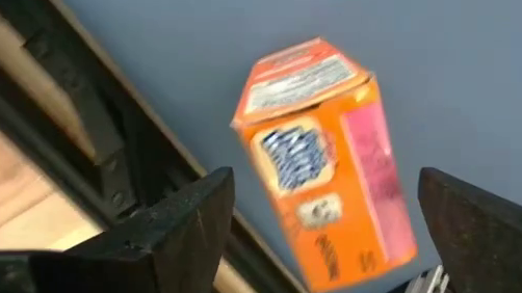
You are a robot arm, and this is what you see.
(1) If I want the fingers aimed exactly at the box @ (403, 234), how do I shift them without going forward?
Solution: Right 3 centimeters, down 2 centimeters
